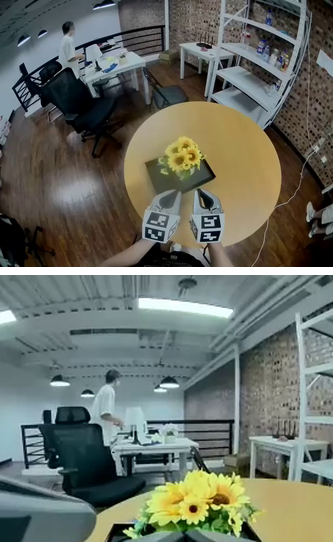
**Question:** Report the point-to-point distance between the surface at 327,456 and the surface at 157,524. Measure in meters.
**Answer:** 2.310

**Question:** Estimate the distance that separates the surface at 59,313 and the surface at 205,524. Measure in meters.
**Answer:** 3.981

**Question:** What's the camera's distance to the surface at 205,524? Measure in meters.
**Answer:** 0.209

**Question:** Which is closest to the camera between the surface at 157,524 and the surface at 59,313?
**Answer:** surface at 157,524

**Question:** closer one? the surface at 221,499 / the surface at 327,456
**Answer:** surface at 221,499

